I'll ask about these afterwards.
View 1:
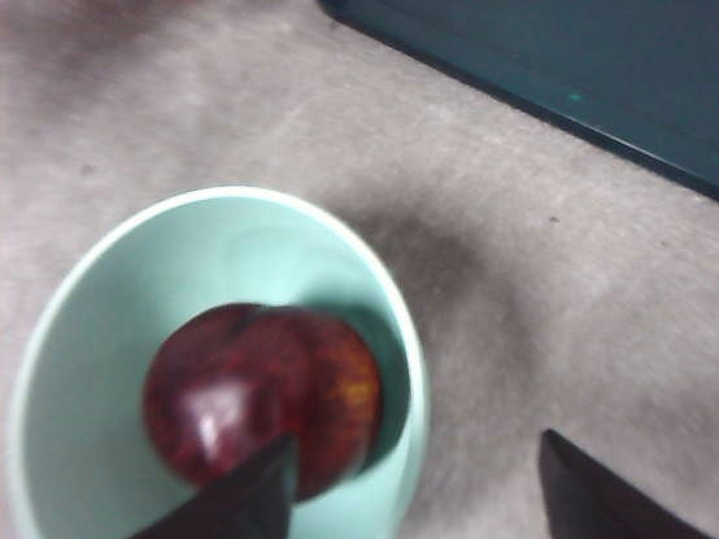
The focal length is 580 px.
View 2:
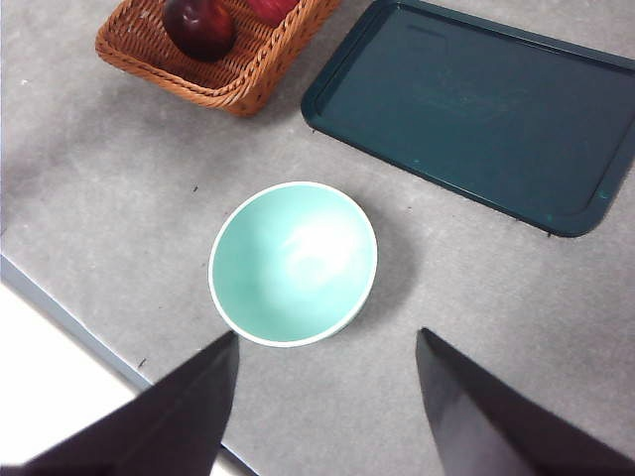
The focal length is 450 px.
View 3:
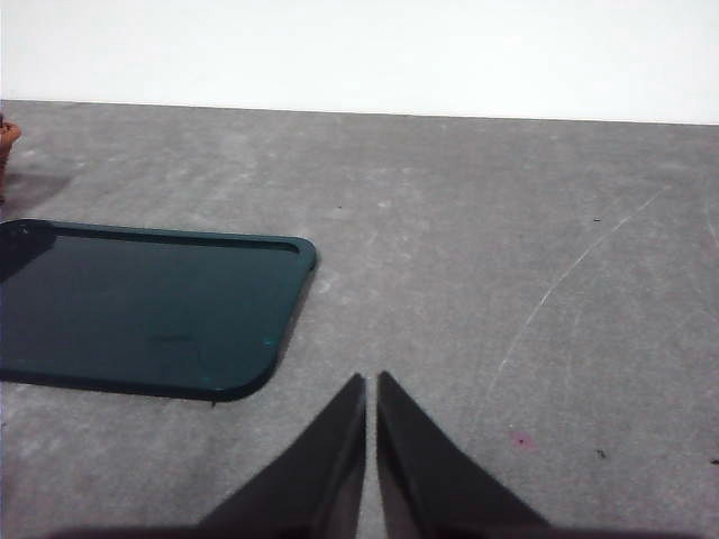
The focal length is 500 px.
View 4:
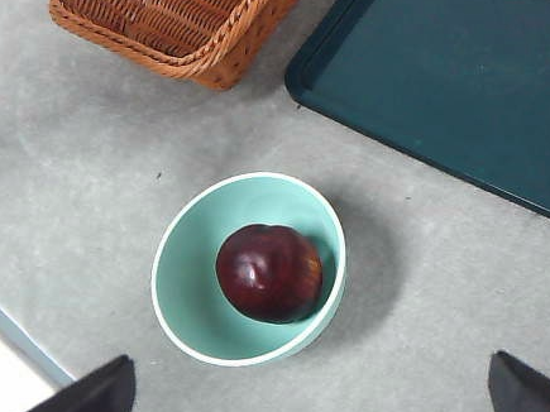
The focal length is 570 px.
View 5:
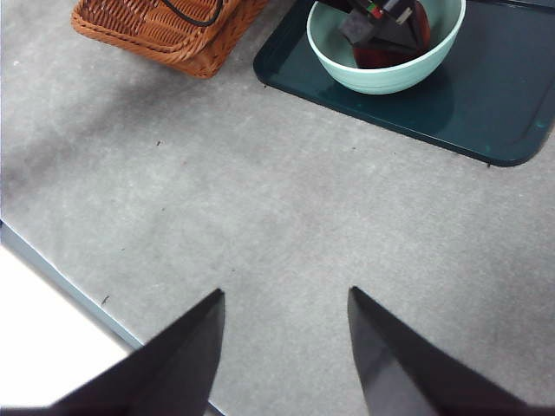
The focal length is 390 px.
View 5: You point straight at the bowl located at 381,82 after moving 7.4 centimetres right and 5.2 centimetres up.
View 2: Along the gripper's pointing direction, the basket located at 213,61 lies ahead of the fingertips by 39.0 centimetres.
